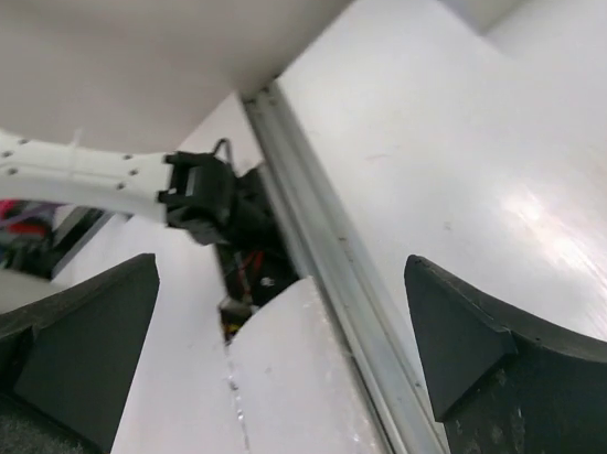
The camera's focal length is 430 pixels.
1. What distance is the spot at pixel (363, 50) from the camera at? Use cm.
57.3 centimeters
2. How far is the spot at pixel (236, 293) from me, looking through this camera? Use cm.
55.0 centimeters
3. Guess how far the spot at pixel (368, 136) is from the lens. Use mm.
514 millimeters
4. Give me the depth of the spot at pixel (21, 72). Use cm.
59.8 centimeters
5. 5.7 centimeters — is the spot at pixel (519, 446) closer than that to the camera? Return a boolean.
False
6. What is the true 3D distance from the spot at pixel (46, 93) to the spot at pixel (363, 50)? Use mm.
473 millimeters
